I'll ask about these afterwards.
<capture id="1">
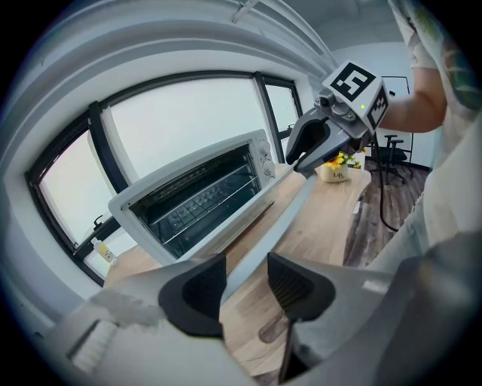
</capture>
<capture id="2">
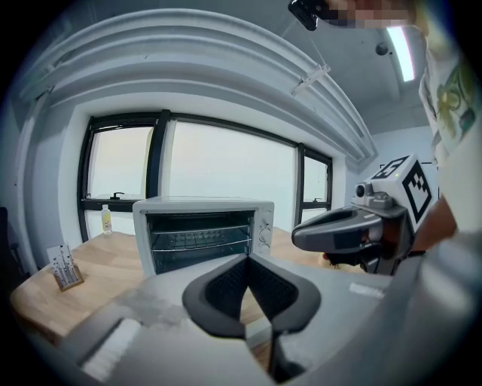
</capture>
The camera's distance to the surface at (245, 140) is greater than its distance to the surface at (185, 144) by 22 cm.
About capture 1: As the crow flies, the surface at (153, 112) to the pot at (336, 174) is 129 cm.
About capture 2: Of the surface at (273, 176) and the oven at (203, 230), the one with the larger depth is the surface at (273, 176).
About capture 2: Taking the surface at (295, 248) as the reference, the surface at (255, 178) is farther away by 71 cm.
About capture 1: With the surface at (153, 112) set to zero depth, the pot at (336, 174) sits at -27 cm.
